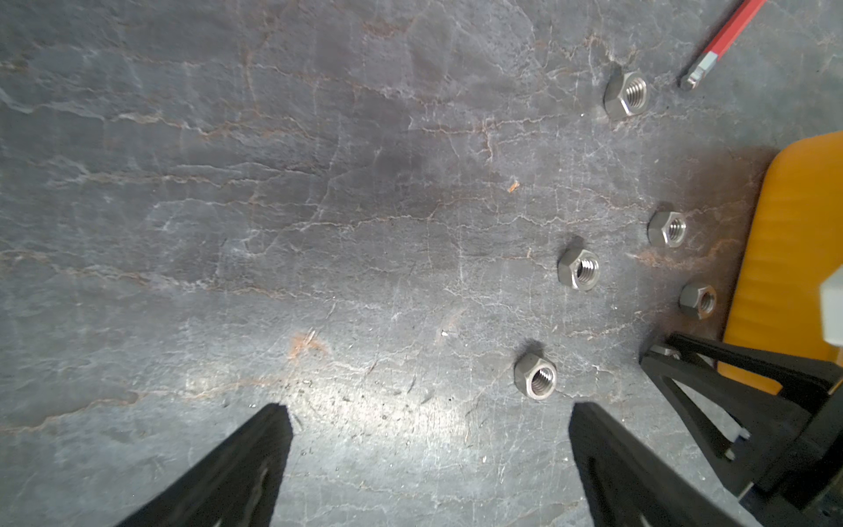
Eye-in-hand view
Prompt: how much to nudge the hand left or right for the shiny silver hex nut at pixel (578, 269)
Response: right: 10.2 centimeters

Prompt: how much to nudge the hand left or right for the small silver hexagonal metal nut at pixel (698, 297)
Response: right: 21.1 centimeters

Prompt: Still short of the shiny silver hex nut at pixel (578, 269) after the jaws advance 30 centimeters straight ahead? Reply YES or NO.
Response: NO

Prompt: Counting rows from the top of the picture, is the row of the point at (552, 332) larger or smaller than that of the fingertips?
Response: smaller

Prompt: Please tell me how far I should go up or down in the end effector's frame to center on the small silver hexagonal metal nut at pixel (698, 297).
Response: down: 4.1 centimeters

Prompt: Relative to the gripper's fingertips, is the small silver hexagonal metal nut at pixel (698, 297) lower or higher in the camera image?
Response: higher

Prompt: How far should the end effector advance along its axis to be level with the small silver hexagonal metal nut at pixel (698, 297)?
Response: about 12.6 centimeters

